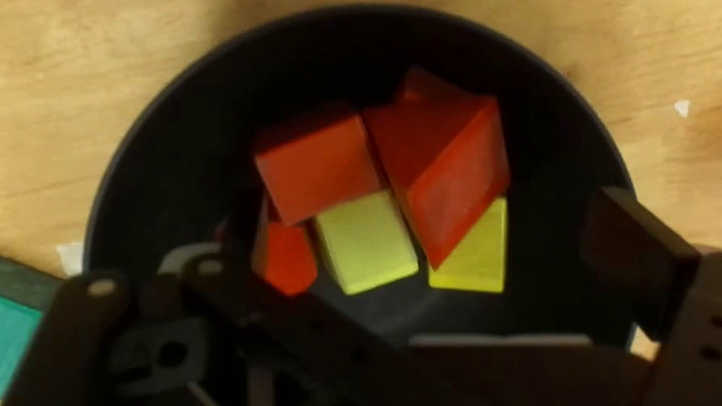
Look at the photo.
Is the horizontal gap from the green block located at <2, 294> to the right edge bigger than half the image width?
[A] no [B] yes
B
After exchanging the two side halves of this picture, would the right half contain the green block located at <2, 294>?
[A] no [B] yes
B
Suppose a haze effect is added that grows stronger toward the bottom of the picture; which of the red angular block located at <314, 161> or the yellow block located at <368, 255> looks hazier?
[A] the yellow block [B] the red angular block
A
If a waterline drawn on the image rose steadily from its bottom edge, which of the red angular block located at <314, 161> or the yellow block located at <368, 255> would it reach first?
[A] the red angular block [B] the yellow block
B
